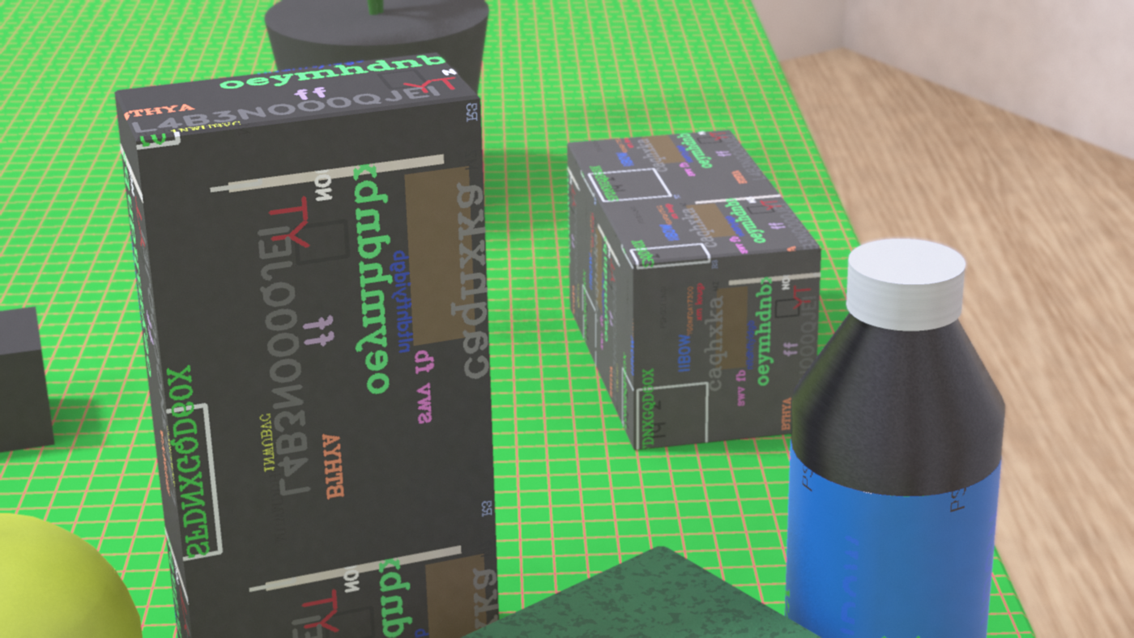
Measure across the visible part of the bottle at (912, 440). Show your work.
Actual span ≈ 5.5 cm
Edge pixels: (791, 435), (1002, 444)
Span in the image = √((1002 - 791)² + (444 - 435)²) = 211 px
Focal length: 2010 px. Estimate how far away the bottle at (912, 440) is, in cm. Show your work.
Depth = focal length × actual span / span in the image = 2010 × 5.5 / 211 = 52.4 cm
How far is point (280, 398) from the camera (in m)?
0.526
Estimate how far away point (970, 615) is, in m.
0.544
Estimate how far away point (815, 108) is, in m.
3.855
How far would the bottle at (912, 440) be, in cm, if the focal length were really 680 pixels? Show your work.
Depth = focal length × actual span / span in the image = 680 × 5.5 / 211 = 17.7 cm
